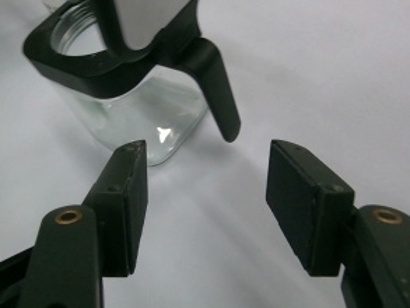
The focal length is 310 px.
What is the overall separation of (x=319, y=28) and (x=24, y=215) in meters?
0.247

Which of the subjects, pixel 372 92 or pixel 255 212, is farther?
pixel 372 92

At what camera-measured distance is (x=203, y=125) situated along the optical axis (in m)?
0.203

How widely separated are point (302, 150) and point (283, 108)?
108 millimetres

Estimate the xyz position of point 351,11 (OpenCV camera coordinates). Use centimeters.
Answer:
(11.2, -10.8, 23.7)

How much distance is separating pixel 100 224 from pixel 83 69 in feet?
0.276

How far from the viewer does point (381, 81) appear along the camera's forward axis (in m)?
0.195

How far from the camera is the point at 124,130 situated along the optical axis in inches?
8.41

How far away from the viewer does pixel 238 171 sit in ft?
0.589

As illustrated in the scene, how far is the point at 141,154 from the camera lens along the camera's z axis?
9.3 centimetres

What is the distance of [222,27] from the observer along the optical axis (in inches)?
10.11

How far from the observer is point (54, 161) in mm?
210

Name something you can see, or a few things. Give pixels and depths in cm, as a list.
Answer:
- jar (126,112): 22.3 cm

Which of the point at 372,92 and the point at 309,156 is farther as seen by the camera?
the point at 372,92

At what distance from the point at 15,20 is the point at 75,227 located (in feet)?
1.250

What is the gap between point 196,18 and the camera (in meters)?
0.127

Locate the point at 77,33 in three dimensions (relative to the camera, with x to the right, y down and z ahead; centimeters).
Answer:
(-7.2, -6.9, 16.6)
